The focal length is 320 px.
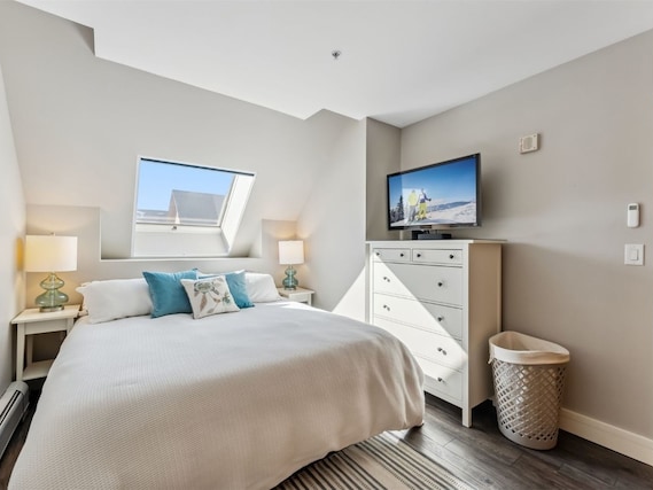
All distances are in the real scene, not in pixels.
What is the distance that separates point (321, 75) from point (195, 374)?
2.04m

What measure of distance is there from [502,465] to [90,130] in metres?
3.56

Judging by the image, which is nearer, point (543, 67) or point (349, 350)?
point (349, 350)

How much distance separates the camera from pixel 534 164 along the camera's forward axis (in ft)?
7.40

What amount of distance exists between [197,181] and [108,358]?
226 centimetres

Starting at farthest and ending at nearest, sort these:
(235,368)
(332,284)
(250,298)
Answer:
(332,284)
(250,298)
(235,368)

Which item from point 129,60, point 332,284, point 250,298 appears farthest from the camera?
point 332,284

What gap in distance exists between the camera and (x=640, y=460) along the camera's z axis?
5.76ft

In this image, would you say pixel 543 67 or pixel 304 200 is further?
pixel 304 200

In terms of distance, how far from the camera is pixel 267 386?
1.44 m

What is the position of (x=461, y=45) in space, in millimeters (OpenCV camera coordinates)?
(815, -1201, 1907)

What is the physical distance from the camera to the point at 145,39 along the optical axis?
74.1 inches

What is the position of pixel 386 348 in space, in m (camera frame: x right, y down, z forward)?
(0.36, 0.62, 1.91)

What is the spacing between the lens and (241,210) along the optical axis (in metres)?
3.61

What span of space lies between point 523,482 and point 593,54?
253cm

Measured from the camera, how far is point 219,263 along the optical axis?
3.47 metres

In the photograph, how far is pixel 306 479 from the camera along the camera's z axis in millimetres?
1617

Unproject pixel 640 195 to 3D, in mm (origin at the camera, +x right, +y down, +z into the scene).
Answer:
(1790, -280, 1791)

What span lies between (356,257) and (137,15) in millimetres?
2373

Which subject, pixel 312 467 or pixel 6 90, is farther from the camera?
pixel 6 90

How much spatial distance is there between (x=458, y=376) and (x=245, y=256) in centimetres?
269

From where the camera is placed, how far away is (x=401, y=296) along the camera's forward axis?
8.57 feet

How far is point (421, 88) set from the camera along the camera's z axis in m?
2.46
